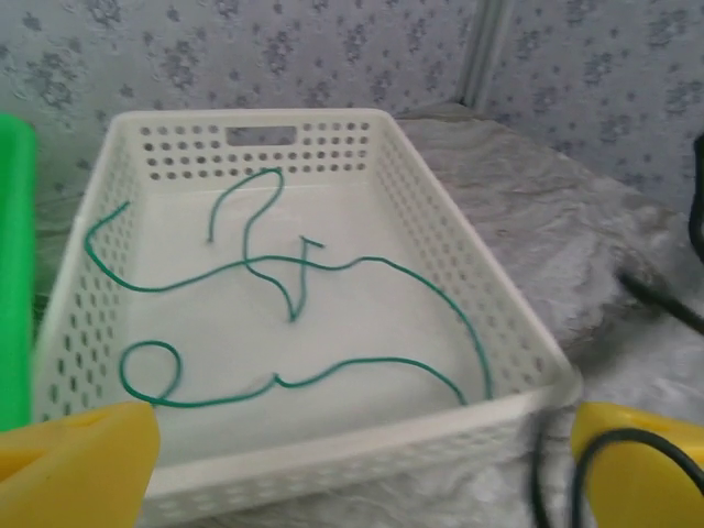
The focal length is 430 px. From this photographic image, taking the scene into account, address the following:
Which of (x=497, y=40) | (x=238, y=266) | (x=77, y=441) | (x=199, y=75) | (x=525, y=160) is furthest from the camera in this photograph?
(x=497, y=40)

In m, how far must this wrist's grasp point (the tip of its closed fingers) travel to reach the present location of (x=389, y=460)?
0.15

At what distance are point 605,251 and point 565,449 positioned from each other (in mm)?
242

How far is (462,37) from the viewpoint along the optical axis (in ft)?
2.25

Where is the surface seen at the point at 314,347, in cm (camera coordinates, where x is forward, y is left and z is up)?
(30.8, 3.1, -5.9)

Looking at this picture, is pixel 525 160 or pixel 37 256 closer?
pixel 37 256

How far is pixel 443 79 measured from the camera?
28.18 inches

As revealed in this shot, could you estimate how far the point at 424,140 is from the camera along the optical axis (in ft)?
1.93

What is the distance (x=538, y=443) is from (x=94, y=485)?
10.52 inches

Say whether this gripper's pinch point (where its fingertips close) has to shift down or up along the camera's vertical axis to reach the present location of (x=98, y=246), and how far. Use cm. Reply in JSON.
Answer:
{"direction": "up", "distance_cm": 4.7}

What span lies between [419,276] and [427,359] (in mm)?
68

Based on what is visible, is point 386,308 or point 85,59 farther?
point 85,59

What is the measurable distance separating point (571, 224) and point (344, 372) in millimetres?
317

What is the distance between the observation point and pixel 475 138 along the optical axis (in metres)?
0.61

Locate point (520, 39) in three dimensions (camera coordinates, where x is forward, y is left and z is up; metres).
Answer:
(0.666, -0.255, 0.352)

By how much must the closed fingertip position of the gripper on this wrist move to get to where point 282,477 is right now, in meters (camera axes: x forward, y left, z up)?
(0.108, 0.037, -0.065)

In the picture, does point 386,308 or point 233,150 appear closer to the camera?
point 386,308

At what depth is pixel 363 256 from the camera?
1.266ft

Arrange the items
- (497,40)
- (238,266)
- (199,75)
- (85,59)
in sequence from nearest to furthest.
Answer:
1. (238,266)
2. (85,59)
3. (199,75)
4. (497,40)

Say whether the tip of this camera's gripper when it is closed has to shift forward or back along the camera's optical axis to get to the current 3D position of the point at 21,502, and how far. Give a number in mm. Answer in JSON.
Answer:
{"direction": "back", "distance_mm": 34}

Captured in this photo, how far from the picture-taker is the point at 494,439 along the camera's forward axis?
0.818 feet

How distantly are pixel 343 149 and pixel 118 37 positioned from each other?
9.09 inches

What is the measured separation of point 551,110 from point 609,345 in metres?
0.46

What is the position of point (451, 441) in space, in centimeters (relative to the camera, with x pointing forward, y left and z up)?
(22.9, -5.0, -9.4)

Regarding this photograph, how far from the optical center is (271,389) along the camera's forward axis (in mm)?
280

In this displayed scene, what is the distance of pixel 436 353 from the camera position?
31.3 centimetres

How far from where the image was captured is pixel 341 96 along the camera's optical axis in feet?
1.96
